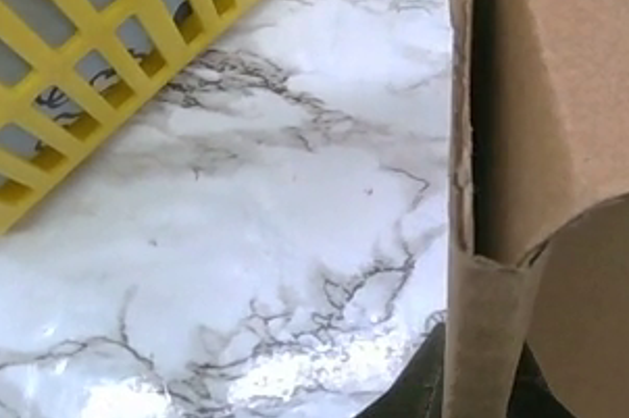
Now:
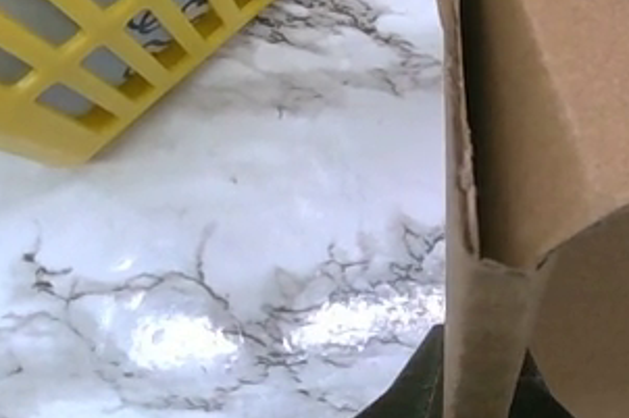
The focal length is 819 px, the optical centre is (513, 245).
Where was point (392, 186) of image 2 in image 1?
[310, 238]
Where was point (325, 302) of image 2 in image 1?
[250, 356]
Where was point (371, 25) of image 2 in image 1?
[282, 85]
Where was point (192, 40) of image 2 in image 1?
[103, 110]
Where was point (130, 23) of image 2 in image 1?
[37, 99]
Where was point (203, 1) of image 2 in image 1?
[111, 73]
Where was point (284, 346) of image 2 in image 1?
[211, 401]
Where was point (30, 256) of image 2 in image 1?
out of view
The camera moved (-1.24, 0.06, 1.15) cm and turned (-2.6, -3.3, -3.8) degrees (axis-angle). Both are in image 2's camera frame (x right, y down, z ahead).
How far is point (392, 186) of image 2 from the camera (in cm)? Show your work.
In image 1: (310, 238)
Lens distortion: small
Corrected for the turn = (310, 238) rotated by (2.6, 3.3, 3.8) degrees = (361, 189)
Parallax in x = 361 − 392 = -31 px
Pixels from centre = 361 − 513 = -152 px
Depth = (focal length × move right − pixels from centre × move ahead) ÷ parallax = (819 × (-1.24) − (-152) × 1.15) ÷ (-31) = (-1015.56 − (-174.8)) ÷ (-31) = -840.76 ÷ (-31) = 27.1 cm
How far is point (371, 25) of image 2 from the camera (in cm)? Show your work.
In image 1: (282, 85)
Lens distortion: small
Corrected for the turn = (282, 85) rotated by (2.6, 3.3, 3.8) degrees = (342, 35)
Parallax in x = 342 − 371 = -29 px
Pixels from centre = 342 − 513 = -171 px
Depth = (focal length × move right − pixels from centre × move ahead) ÷ parallax = (819 × (-1.24) − (-171) × 1.15) ÷ (-29) = (-1015.56 − (-196.65)) ÷ (-29) = -818.91 ÷ (-29) = 28.2 cm
